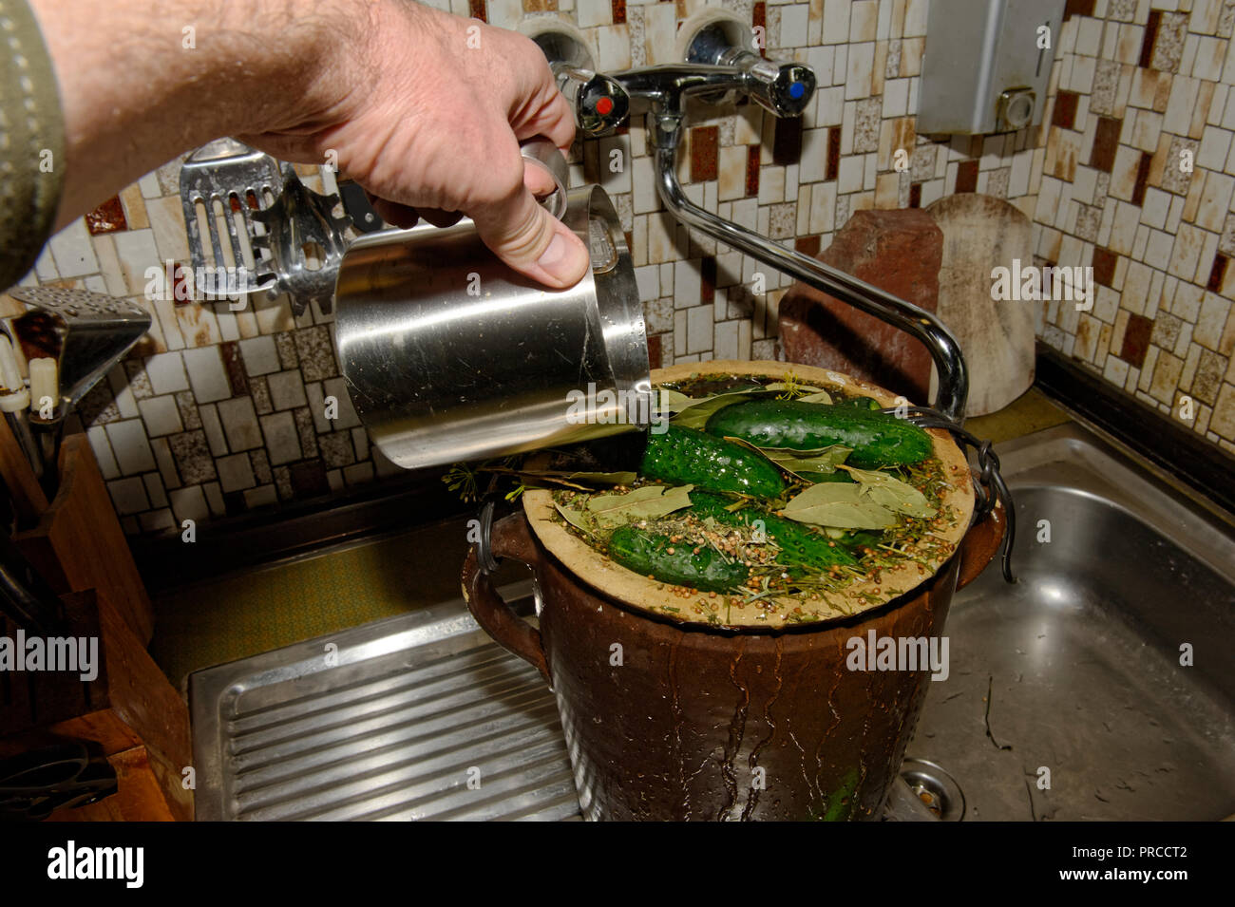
Find the depth of the slotted spatula.
A: 72 inches B: 24 inches C: 34 inches D: 50 inches
C
Is the metal grater farther from the camera than the stainless steel pitcher?
A: No B: Yes
B
Looking at this photo, what's the depth of the green cucumber @ (x=823, y=429)?
A: 29 inches B: 97 inches C: 53 inches D: 177 inches
A
Is distance camera to the clay pot rim smaller than 20 inches?
A: Yes B: No
B
Figure out whether the surface at (x=740, y=17) or the surface at (x=685, y=522) is nearer the camera.
A: the surface at (x=685, y=522) B: the surface at (x=740, y=17)
A
